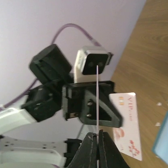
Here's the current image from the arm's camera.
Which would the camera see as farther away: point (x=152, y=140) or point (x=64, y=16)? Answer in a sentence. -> Seen from the camera, of point (x=152, y=140) and point (x=64, y=16) the further one is point (x=64, y=16).
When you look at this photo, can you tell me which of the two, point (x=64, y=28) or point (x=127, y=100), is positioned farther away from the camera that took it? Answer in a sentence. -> Ranking point (x=64, y=28) and point (x=127, y=100) by depth, the farther comes out as point (x=64, y=28).
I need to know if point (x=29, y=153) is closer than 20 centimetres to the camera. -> Nope.
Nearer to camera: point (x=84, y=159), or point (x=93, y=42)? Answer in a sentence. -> Comparing how far point (x=84, y=159) and point (x=93, y=42) are from the camera, the nearer is point (x=84, y=159).
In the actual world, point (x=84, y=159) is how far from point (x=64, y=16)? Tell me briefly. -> Straight-line distance, point (x=84, y=159) to point (x=64, y=16): 68.1 centimetres.
